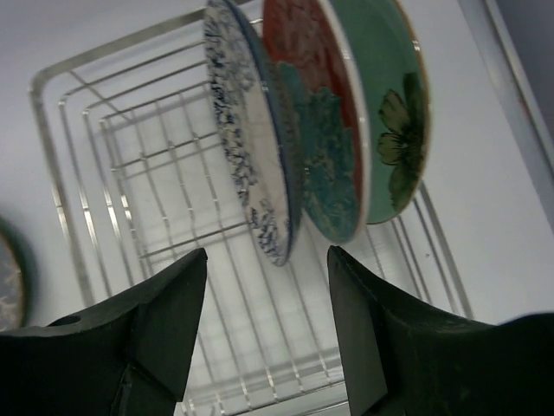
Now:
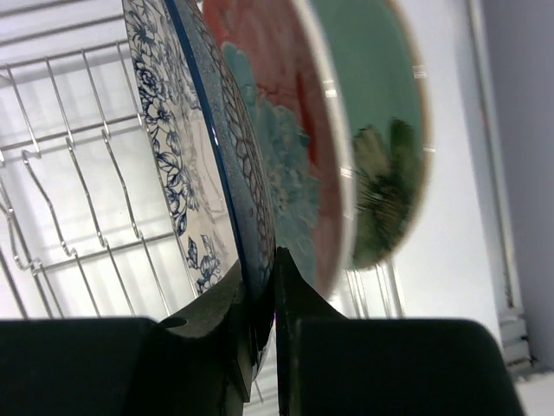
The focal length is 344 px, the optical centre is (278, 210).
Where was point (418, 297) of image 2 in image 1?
[482, 282]
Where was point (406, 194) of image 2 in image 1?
[422, 129]
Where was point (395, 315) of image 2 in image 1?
[459, 299]
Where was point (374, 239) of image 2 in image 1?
[407, 181]
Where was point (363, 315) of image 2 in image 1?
[425, 300]
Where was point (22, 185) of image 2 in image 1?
[135, 194]
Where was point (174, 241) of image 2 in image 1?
[248, 233]
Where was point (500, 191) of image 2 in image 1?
out of view
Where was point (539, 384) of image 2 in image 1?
out of view
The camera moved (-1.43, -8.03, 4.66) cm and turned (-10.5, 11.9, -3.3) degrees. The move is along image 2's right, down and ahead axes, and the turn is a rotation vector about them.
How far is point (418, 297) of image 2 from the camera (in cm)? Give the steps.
Same point in image 1: (482, 282)
Lens distortion: small
With the camera's turn undone = (482, 282) rotated by (10.5, -11.9, 3.3) degrees = (389, 223)
Parallax in y = 223 - 297 = -74 px
Pixels from centre = 223 - 210 = 13 px
Depth = (focal length · move down - pixels from centre · move ahead) / parallax = (344 · (-8.03) - 13 · 4.66) / (-74) = (-2762.32 - 60.58) / (-74) = -2822.9 / (-74) = 38.1 cm
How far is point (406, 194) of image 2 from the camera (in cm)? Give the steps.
Same point in image 1: (422, 129)
Lens distortion: small
With the camera's turn undone = (422, 129) rotated by (10.5, -11.9, 3.3) degrees = (355, 73)
Parallax in y = 73 - 194 = -121 px
Pixels from centre = 73 - 210 = -137 px
Depth = (focal length · move down - pixels from centre · move ahead) / parallax = (344 · (-8.03) - (-137) · 4.66) / (-121) = (-2762.32 - (-638.42)) / (-121) = -2123.9 / (-121) = 17.6 cm
